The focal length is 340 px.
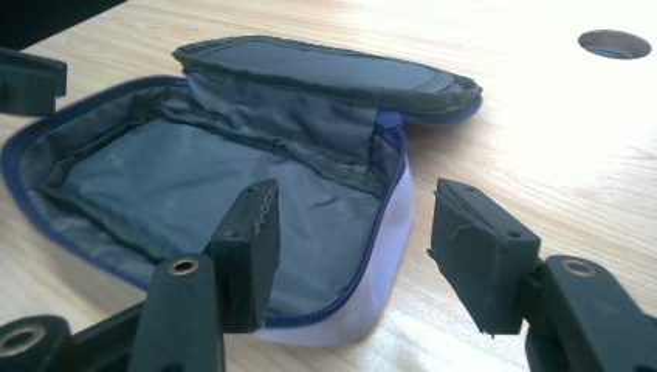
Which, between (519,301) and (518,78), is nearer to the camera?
(519,301)

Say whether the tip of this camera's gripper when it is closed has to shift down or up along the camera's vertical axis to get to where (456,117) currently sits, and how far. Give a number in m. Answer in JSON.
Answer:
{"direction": "up", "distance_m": 0.044}

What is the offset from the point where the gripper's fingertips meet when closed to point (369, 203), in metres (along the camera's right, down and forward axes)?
(0.014, 0.003, 0.069)

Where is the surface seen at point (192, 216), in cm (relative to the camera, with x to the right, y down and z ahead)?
(-7.5, 1.7, 18.7)

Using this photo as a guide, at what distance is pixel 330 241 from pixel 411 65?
0.458 ft

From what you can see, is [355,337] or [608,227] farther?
[608,227]

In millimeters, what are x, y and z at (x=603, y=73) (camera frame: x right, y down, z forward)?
(205, -83, 248)

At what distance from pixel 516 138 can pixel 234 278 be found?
0.672 feet

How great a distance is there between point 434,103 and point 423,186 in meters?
0.05

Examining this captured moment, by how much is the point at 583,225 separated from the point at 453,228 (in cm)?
12.7

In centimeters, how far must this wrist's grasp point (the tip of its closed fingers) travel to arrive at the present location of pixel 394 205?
3.6

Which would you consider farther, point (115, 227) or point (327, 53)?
point (327, 53)

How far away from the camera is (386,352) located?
14.0 centimetres

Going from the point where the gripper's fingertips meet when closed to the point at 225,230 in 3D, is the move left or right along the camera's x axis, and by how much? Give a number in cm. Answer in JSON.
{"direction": "left", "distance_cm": 3.1}

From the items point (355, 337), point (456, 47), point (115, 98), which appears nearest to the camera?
point (355, 337)

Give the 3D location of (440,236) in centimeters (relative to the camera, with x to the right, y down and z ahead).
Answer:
(3.1, 1.4, 9.4)

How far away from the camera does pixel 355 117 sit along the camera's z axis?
0.619 ft

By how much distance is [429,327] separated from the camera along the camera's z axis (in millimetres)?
144

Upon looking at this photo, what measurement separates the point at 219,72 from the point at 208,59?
15mm

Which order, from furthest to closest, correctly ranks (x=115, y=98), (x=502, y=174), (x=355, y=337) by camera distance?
(x=115, y=98)
(x=502, y=174)
(x=355, y=337)

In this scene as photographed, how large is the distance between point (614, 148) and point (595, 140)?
0.01m

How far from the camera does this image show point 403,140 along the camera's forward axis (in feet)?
0.54

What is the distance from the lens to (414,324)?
146 millimetres

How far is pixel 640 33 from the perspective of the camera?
27.9cm

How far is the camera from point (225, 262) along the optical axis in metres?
0.07

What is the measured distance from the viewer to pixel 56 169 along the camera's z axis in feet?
0.68

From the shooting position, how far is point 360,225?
0.17 m
